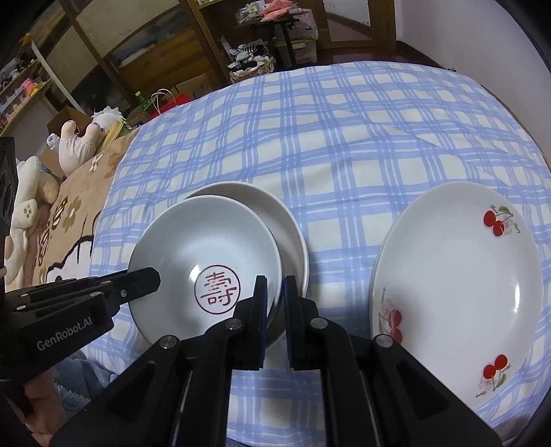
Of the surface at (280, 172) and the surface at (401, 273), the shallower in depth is the surface at (401, 273).
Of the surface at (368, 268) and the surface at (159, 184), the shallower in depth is the surface at (368, 268).
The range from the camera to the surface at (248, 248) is 15.2 centimetres.
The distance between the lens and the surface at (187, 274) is 16.4 centimetres.
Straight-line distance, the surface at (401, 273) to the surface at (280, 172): 14.5 centimetres.
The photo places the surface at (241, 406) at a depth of 13.7 centimetres.
